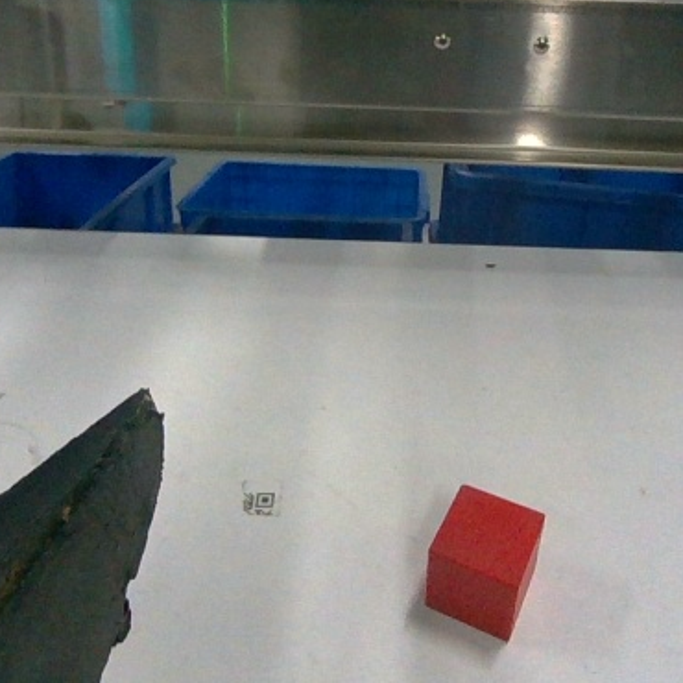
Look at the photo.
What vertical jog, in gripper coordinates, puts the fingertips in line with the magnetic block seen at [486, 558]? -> down by 164 millimetres
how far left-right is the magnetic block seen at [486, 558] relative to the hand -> right by 19 millimetres
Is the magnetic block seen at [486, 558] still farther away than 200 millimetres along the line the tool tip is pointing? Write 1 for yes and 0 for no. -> 0
